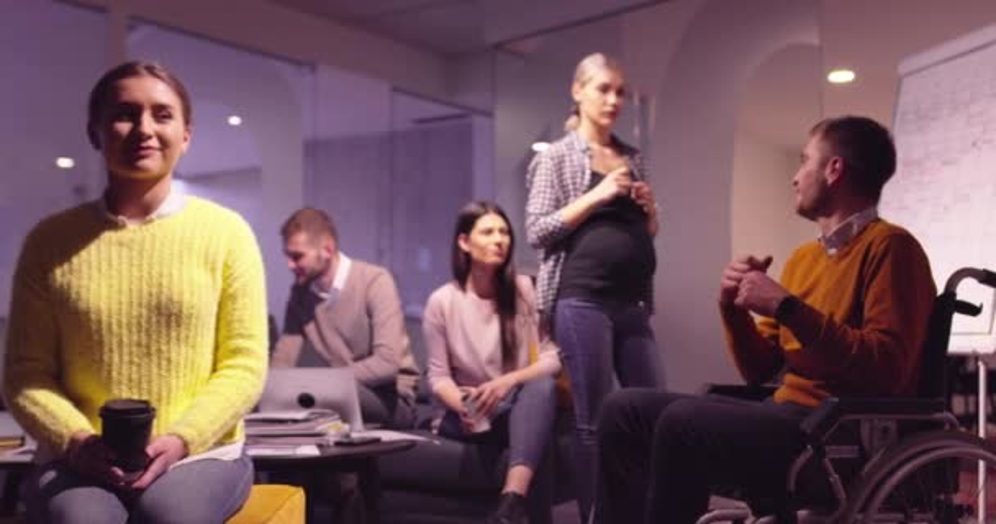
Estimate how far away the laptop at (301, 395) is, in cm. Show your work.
Edges: (259, 401), (363, 422)
True size ≈ 33.0 cm
Apparent size = √((363 − 259)² + (422 − 401)²) = 106 px
Focal length ≈ 990 px
Distance = focal length × true size ÷ apparent size = 990 × 33.0 ÷ 106 = 308.2 cm
